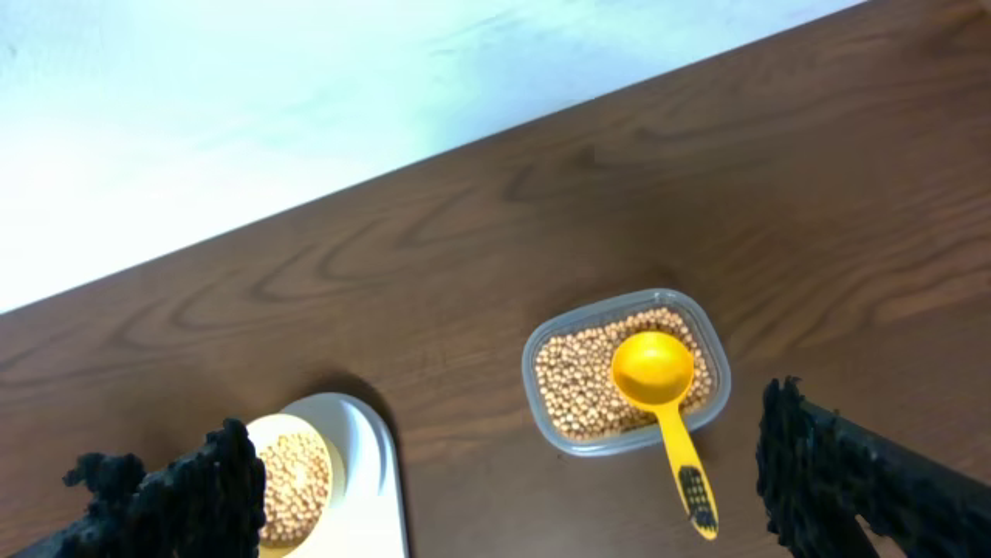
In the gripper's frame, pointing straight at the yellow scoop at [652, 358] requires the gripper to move down.
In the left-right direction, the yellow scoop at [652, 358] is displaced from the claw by 5.4 in right.
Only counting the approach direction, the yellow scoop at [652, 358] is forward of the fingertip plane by 11.4 in.
